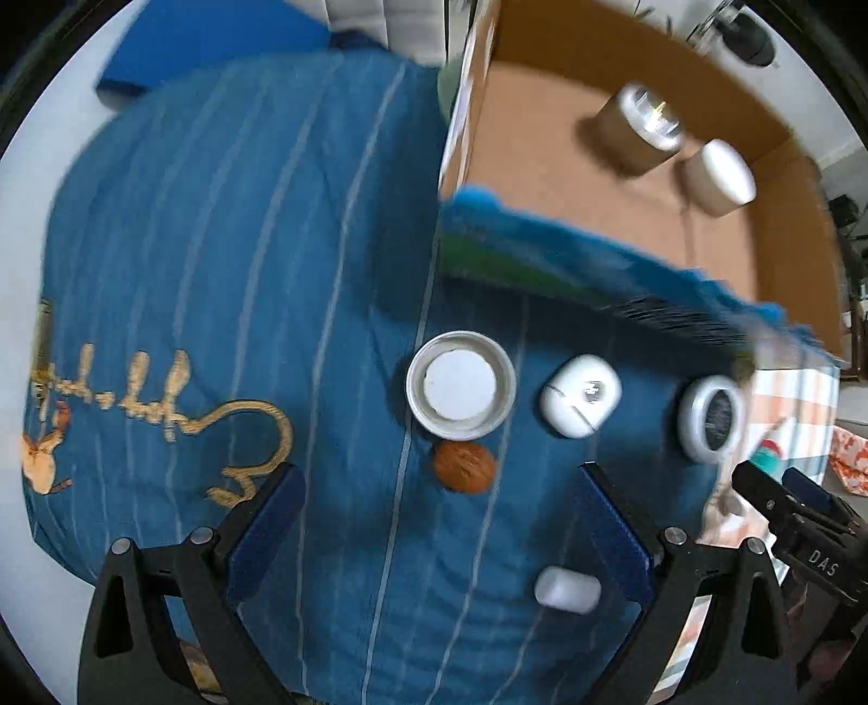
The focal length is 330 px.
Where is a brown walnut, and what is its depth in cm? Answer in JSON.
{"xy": [464, 467], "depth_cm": 20.3}
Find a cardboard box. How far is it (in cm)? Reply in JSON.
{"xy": [608, 228], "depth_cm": 21.8}
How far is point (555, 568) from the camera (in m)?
0.21
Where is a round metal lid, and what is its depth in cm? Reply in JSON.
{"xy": [461, 385], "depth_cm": 20.2}
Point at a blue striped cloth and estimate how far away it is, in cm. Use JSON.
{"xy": [217, 271], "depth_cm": 21.6}
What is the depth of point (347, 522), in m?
0.22
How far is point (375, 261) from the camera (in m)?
0.22
